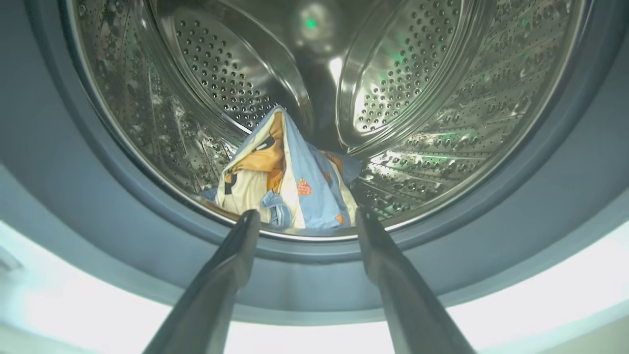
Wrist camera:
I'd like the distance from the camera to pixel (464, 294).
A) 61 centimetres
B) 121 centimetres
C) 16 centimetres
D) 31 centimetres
C
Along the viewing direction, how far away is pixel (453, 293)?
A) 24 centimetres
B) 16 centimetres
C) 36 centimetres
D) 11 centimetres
B
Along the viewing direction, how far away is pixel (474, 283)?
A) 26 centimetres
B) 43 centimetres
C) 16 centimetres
C
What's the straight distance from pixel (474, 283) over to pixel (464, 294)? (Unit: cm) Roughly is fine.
1 centimetre
